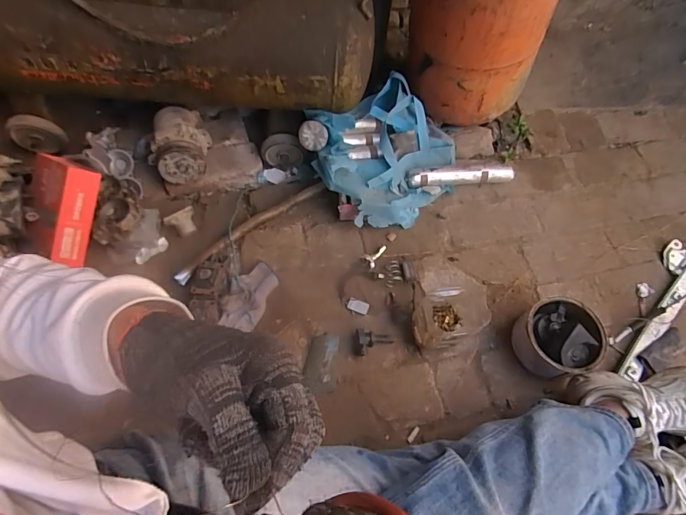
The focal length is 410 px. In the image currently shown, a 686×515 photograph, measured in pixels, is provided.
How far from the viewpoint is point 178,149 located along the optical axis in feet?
3.00

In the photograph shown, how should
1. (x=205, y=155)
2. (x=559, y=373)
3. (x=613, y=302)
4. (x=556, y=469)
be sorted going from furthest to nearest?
(x=205, y=155) → (x=613, y=302) → (x=559, y=373) → (x=556, y=469)

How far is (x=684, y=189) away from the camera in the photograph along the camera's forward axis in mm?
1013

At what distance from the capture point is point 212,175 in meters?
1.00

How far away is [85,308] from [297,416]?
0.580 ft

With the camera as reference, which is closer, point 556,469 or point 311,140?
point 556,469

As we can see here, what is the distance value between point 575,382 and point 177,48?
99.5 centimetres

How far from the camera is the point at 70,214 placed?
812 millimetres

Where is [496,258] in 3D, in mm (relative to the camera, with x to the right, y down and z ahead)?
(356, 2, 937)

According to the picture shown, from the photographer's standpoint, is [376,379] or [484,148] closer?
[376,379]

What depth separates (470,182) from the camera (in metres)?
1.01

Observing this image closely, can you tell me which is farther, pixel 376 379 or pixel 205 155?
pixel 205 155

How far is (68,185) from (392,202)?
2.111ft

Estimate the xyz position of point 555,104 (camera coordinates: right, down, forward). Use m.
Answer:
(0.609, -0.437, 1.148)

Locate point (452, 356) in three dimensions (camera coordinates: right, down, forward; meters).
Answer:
(0.228, 0.204, 0.840)

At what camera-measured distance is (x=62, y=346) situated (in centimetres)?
28.9

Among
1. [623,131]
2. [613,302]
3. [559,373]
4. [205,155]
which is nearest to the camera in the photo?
[559,373]

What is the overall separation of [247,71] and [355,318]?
55.3 cm

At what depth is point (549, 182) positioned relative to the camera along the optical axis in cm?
102.9

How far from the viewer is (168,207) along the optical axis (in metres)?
1.01

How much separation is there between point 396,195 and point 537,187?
0.38 m

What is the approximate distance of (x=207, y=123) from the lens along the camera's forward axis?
3.565 ft

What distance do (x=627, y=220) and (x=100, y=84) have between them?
1.23 metres
